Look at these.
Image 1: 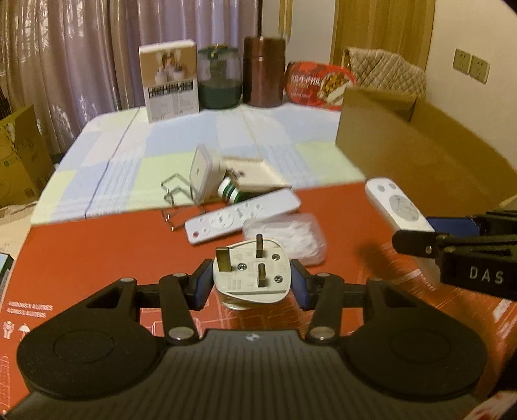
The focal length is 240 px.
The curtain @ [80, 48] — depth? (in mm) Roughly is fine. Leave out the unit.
914
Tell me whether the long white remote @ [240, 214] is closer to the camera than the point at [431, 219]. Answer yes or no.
no
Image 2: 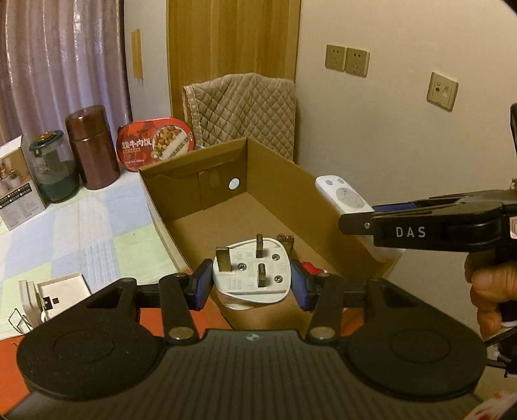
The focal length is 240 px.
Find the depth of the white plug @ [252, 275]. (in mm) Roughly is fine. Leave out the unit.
137
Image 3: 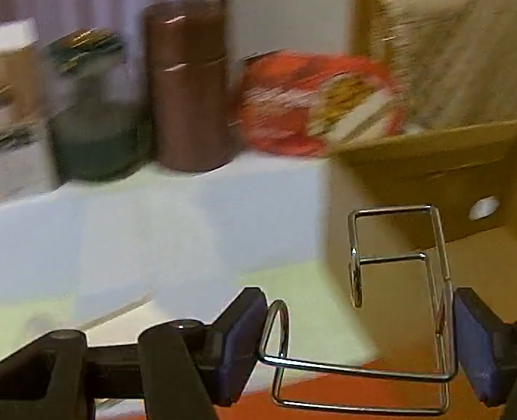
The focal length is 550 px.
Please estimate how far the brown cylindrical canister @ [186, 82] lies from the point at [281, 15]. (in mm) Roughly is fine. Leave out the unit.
504
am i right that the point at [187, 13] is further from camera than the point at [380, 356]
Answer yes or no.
yes
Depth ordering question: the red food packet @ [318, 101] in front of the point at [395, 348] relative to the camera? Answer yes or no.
no
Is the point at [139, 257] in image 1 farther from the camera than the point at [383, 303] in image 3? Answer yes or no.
no
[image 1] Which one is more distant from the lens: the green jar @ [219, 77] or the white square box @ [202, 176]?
green jar
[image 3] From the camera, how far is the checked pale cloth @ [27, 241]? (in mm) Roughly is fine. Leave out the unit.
556
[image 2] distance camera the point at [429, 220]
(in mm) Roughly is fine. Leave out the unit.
108
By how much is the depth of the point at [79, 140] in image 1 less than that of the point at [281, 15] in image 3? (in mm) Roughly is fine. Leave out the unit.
569
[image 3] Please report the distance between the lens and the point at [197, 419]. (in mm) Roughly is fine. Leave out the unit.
75
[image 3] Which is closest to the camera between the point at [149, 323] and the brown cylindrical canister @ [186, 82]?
point at [149, 323]
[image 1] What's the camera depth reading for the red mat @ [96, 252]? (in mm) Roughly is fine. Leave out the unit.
258
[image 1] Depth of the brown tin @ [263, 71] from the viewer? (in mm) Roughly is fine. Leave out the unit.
537
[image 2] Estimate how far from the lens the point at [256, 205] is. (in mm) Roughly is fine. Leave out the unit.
484
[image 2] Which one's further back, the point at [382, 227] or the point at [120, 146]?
point at [120, 146]
